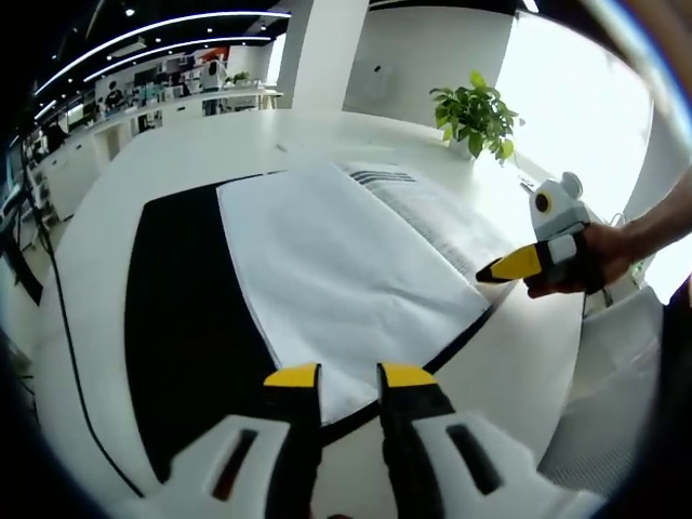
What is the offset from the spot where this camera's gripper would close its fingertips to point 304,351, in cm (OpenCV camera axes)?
(-3.2, 0.1, 2.0)

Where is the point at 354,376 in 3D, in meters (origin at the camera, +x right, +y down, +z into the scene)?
(0.003, 0.073, 0.130)

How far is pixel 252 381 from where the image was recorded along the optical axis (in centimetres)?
11.5

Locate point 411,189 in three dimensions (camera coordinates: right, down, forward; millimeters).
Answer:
(98, -109, 334)

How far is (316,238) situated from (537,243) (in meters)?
0.209

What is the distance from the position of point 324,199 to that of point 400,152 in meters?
0.370

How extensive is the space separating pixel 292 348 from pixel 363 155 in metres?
0.423

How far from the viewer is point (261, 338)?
136 mm

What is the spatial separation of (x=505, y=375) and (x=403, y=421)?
0.150 metres

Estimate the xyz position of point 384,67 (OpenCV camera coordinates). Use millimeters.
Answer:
(494, -2659, 2290)

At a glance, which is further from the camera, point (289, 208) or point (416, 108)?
point (416, 108)

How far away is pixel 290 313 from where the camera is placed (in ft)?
0.507

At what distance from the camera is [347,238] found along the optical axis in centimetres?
22.2

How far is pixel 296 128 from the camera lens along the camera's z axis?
1.808ft

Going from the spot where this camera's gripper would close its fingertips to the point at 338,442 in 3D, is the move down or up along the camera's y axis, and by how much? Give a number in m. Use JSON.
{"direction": "down", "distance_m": 0.047}

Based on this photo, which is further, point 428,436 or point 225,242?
point 225,242

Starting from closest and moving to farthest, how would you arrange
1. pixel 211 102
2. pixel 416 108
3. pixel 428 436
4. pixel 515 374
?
pixel 428 436
pixel 515 374
pixel 416 108
pixel 211 102

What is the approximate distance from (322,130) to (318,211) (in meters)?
0.448

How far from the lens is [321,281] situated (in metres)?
0.180

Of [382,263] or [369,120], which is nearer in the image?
[382,263]

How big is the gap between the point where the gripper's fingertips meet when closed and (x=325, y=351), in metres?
0.029

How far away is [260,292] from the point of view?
16.2 centimetres

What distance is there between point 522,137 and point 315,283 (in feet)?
8.502

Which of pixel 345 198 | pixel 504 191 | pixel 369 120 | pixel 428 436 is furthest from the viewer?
pixel 369 120

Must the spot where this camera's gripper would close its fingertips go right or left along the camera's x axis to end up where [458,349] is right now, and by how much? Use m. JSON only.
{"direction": "right", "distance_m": 0.085}

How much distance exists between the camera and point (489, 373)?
0.473 ft

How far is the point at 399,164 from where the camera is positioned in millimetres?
436
